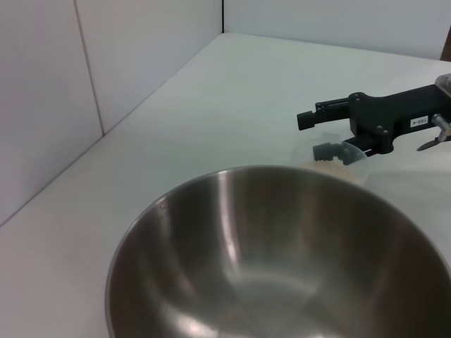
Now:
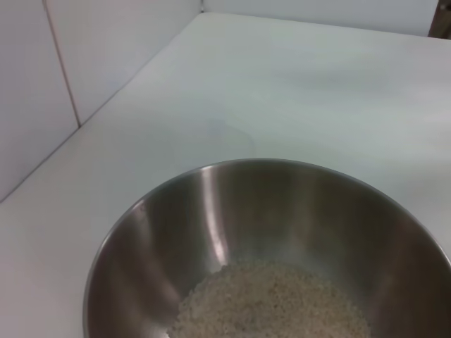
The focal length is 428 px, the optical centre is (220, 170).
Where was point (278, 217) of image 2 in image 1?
[287, 221]
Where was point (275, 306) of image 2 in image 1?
[281, 302]
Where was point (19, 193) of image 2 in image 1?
[49, 193]
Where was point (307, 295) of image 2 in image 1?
[312, 293]
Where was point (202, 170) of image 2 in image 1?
[218, 174]
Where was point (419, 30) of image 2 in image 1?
[429, 53]
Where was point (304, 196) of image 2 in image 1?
[312, 201]
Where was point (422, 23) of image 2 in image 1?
[433, 46]
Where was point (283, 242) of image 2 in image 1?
[291, 244]
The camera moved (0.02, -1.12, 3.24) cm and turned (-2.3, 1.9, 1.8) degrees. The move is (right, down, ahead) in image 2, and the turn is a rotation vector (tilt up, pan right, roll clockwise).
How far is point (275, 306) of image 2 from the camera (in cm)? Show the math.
Same point in image 1: (281, 302)
Lens distortion: small
Corrected for the turn = (281, 302) rotated by (2.3, -1.9, -1.8) degrees = (270, 281)
Disparity in y = 281 - 306 = -25 px
Pixels from centre = 281 - 170 = 111 px
Depth = (focal length * move down - pixels from centre * move ahead) / disparity = (428 * (-1.12) - 111 * 3.24) / (-25) = (-479.36 - 359.64) / (-25) = -839 / (-25) = 33.6 cm
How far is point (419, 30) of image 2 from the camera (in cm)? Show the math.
Same point in image 1: (429, 53)
Lens distortion: small
Corrected for the turn = (429, 53) rotated by (2.3, -1.9, -1.8) degrees = (410, 30)
Disparity in x = 410 - 419 = -9 px, too small to triangulate
Depth by eye: about 71.6 cm
